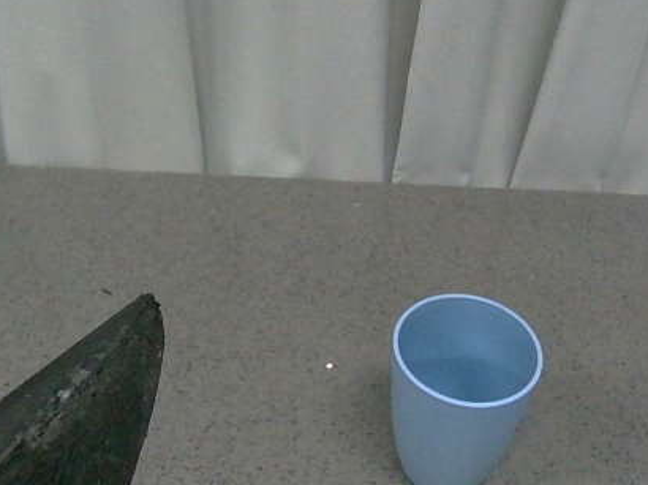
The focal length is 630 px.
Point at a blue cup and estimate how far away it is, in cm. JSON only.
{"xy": [467, 367], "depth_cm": 38.8}
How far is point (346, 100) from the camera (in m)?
0.612
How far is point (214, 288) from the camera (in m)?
0.514
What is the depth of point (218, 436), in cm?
39.7
